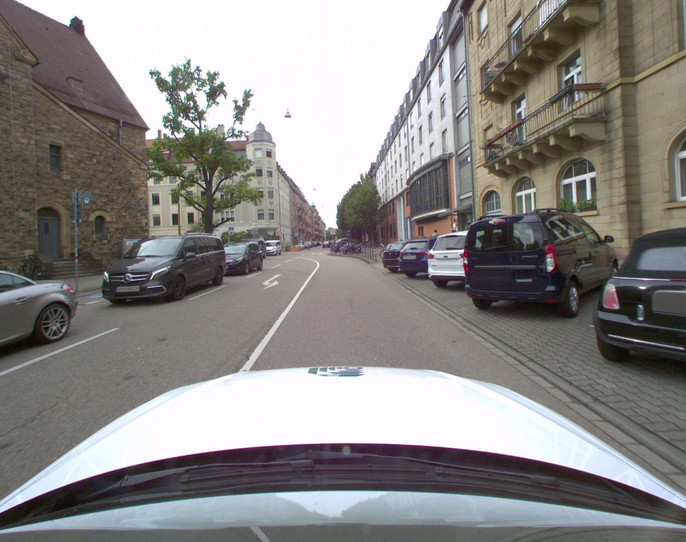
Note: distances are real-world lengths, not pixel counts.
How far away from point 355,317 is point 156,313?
4340 mm

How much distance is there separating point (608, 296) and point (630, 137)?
9.17 m

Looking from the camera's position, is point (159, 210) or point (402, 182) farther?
point (159, 210)

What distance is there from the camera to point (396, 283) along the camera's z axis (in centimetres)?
1142

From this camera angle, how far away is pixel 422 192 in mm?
30618

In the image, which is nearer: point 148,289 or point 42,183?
point 148,289

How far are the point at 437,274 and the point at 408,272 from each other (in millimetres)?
3707

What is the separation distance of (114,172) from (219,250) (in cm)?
1312

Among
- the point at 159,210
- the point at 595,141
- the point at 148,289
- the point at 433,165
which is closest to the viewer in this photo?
the point at 148,289

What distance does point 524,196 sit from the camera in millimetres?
15593

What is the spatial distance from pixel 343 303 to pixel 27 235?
16.9 metres

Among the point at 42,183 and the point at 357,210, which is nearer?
the point at 42,183

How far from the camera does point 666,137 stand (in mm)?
8998

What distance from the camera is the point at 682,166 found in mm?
9183

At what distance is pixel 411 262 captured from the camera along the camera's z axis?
11.9 m

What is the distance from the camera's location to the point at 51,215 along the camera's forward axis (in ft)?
60.4

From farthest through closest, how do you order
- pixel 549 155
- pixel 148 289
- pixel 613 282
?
pixel 549 155
pixel 148 289
pixel 613 282

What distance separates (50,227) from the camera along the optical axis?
17.3m

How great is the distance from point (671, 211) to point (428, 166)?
20.1m

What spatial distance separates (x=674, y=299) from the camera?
330cm

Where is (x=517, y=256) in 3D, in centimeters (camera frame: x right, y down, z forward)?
(290, -26, 573)

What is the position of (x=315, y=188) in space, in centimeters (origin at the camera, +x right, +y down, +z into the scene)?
(-383, -1122, 4528)

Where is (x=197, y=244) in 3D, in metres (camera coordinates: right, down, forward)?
(-4.74, -0.86, 10.74)
